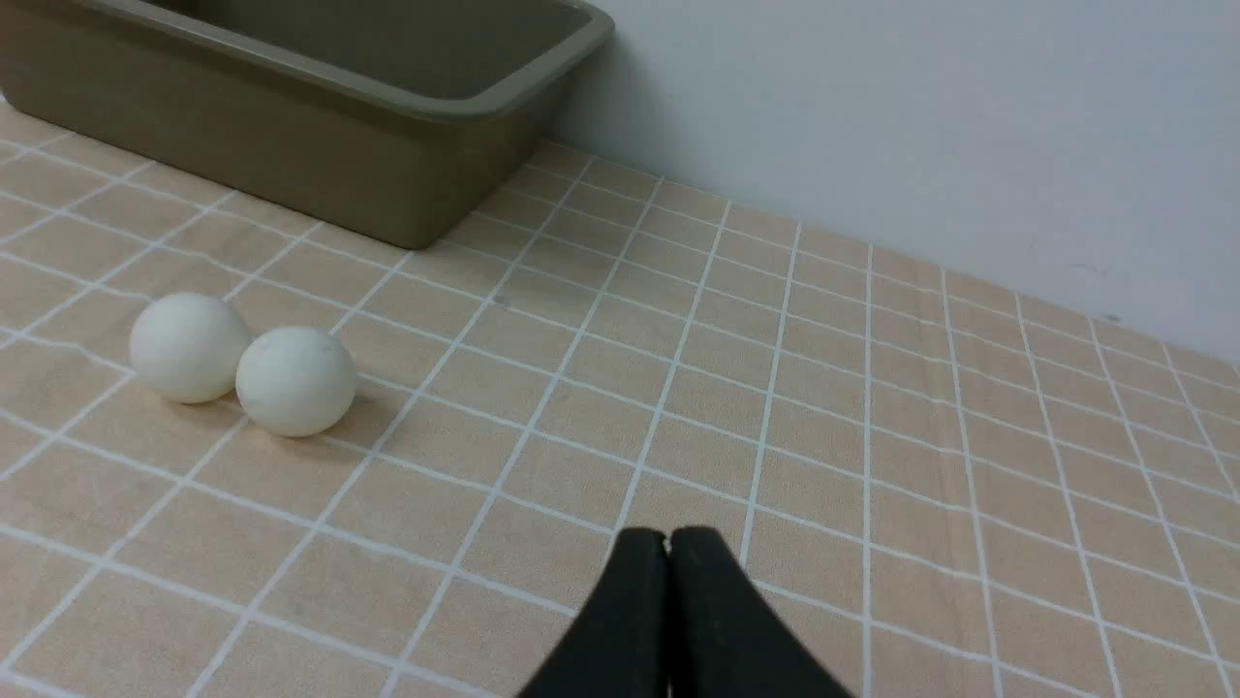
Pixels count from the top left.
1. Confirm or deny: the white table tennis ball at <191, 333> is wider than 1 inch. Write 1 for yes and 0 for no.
1
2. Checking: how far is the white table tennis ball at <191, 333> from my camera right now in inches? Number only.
12.0
